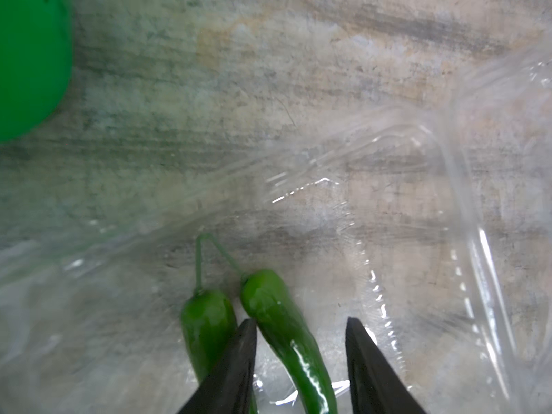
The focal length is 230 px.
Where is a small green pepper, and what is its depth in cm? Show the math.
Location: (267, 302)
Edge pixels: (276, 354), (311, 333)
Span in the image = √((311 − 276)² + (354 − 333)²) = 41 px
Real span ≈ 1.6 cm
Distance = focal length × real span / span in the image = 230 × 1.6 / 41 = 9.0 cm
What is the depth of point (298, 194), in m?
0.119
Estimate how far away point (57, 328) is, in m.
0.094
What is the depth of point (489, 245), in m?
0.157
